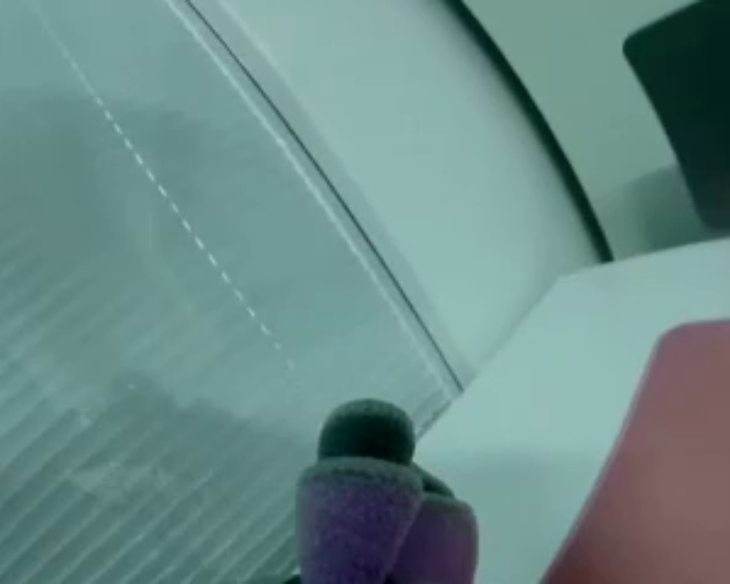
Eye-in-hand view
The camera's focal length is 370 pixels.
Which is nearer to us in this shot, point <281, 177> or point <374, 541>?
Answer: point <374, 541>
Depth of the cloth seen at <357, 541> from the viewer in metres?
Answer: 0.076
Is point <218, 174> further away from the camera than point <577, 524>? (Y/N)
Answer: Y
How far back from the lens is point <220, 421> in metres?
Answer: 0.338
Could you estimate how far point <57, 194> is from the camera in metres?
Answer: 0.313
